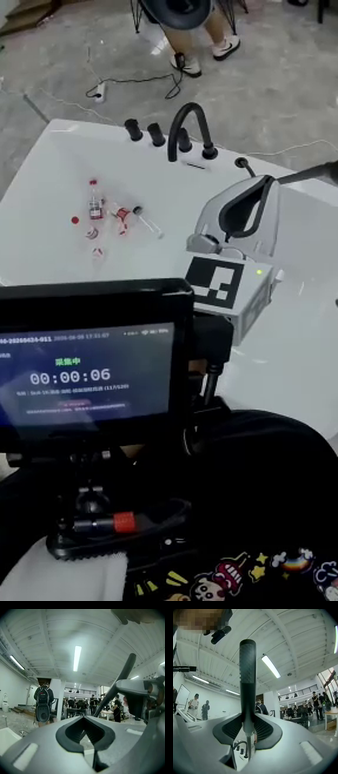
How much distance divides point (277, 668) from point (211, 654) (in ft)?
8.557

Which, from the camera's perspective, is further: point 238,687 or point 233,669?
point 238,687

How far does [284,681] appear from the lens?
2.760 meters

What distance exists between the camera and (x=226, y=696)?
13.687 ft

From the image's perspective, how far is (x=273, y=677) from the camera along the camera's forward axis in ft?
8.262

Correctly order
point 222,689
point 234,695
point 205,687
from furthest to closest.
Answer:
point 234,695
point 222,689
point 205,687

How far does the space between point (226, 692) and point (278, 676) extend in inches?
172.90

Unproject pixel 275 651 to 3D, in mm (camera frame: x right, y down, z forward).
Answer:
(705, -1307, 1290)

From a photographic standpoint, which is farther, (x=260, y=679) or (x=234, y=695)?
(x=234, y=695)

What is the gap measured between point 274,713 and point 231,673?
3.350 metres

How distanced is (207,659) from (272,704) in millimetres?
4425

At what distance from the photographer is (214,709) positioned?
3000mm

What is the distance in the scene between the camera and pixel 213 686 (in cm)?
283.7

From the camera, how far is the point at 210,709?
9.068 feet

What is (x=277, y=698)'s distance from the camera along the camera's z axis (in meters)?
2.855

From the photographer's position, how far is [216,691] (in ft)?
10.694

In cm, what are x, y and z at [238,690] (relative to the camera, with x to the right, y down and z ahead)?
(-129.0, -5.8, 348.4)

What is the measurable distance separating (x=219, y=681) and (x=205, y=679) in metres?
1.094

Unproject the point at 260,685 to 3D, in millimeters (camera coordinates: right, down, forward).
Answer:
(365, -383, 3298)

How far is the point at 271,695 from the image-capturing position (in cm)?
368.8

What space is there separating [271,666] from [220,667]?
2.169 m

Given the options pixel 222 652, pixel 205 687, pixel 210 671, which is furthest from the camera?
pixel 205 687

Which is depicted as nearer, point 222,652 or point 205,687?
point 222,652
